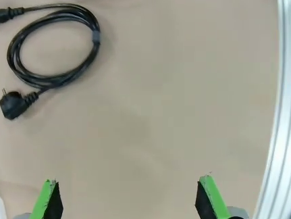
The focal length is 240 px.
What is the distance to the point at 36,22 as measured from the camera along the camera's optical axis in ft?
1.065

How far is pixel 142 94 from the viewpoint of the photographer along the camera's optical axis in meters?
0.321

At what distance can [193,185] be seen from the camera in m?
0.317

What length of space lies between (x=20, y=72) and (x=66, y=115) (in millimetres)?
99

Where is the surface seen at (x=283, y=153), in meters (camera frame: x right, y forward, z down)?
(0.287, 0.446, 0.086)

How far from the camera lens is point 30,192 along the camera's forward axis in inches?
13.27

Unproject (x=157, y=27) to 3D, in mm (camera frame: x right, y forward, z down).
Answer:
(17, 318, -111)

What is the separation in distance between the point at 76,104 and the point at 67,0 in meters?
0.158

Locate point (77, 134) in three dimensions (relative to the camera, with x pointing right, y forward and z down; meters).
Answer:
(-0.094, 0.329, 0.034)

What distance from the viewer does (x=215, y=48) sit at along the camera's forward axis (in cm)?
31.3

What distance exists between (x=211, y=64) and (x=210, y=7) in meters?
0.081

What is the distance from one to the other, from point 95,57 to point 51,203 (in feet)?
0.805

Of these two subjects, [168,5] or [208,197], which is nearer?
[208,197]

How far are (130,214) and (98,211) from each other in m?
0.047

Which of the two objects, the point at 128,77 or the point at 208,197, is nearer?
the point at 208,197

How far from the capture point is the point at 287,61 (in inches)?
17.45

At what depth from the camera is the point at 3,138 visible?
340mm

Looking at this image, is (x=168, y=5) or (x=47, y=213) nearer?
(x=47, y=213)

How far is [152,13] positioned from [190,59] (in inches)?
3.20

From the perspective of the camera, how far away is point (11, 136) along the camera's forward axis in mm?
338

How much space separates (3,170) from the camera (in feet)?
1.119
